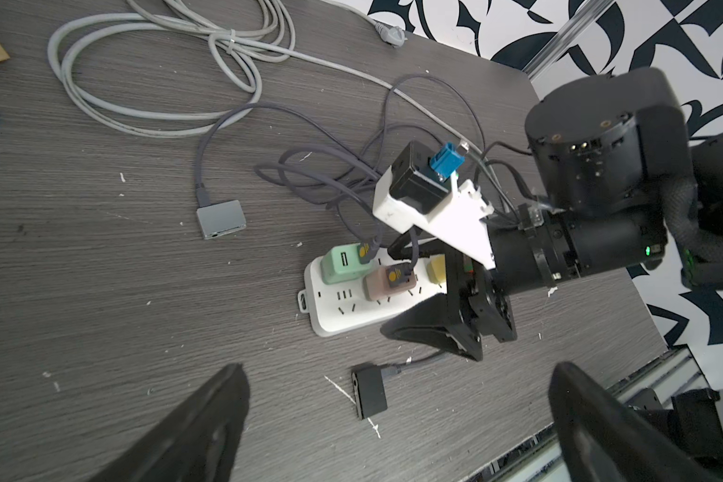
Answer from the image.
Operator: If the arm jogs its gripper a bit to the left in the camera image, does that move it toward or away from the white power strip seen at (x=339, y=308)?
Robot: Toward.
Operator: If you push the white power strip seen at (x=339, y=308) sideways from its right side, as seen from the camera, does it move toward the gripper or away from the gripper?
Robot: Away from the gripper.
